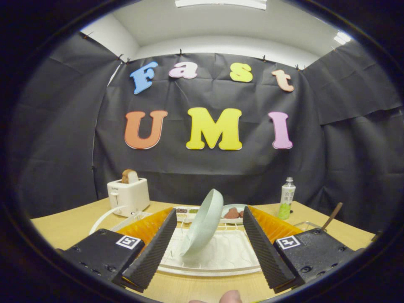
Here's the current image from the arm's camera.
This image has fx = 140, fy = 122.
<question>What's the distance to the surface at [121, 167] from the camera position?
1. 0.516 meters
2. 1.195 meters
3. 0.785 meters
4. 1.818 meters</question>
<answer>3. 0.785 meters</answer>
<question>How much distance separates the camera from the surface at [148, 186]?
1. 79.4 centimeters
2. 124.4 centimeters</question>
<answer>1. 79.4 centimeters</answer>
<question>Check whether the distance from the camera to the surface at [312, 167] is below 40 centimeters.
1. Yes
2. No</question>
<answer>2. No</answer>
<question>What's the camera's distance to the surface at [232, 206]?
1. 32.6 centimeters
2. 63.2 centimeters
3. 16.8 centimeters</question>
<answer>2. 63.2 centimeters</answer>
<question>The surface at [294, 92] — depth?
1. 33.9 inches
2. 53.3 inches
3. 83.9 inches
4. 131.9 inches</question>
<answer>1. 33.9 inches</answer>
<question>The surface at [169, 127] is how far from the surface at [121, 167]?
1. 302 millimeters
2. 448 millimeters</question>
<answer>2. 448 millimeters</answer>
